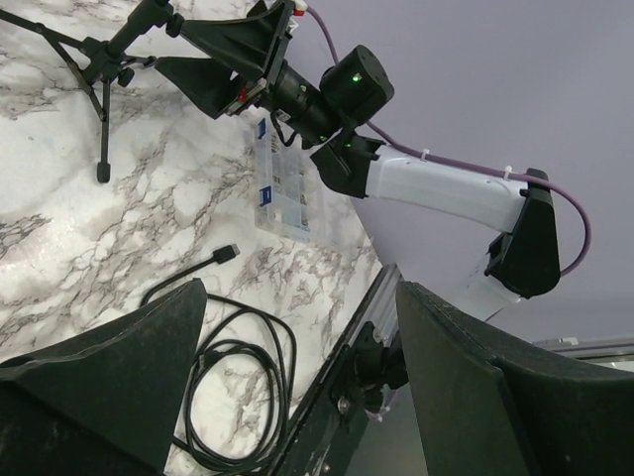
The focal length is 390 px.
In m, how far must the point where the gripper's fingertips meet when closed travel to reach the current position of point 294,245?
0.51

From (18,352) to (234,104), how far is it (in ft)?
1.02

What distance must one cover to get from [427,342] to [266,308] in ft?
1.56

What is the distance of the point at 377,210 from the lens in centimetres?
87.2

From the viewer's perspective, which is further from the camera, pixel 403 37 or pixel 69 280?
pixel 403 37

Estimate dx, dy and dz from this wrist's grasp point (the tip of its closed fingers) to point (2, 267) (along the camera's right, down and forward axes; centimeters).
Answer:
(-26.5, 0.2, 17.9)

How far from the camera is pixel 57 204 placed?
375mm

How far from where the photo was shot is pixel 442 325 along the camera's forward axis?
9.7 cm

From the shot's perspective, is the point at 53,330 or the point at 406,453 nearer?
the point at 53,330

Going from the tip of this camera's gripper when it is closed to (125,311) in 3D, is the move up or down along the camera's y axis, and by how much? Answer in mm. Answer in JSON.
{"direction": "down", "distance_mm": 53}

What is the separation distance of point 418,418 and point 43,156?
41.9cm

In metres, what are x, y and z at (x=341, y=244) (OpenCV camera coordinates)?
(0.043, 0.003, 0.775)

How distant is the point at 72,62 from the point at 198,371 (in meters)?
0.37

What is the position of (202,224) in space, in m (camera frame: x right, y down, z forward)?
(-0.154, -0.024, 0.511)

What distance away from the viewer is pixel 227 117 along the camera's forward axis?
1.970 ft

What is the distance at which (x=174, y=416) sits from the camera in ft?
0.38

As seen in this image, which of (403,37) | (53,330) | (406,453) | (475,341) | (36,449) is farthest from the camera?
(406,453)

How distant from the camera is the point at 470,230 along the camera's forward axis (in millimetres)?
822

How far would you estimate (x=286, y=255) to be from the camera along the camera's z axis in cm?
63.3

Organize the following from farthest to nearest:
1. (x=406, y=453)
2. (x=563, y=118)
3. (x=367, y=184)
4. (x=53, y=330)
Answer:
(x=406, y=453) > (x=563, y=118) > (x=367, y=184) > (x=53, y=330)

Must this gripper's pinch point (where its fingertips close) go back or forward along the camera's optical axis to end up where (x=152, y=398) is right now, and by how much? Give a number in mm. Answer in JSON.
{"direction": "back", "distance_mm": 50}

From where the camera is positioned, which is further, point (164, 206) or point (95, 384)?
point (164, 206)

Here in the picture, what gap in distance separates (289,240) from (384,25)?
17.03 inches

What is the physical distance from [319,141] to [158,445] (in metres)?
0.39

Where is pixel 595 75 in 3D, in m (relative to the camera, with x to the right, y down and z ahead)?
(0.435, -0.263, 0.605)

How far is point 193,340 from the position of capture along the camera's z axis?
134 millimetres

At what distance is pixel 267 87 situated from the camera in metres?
0.39
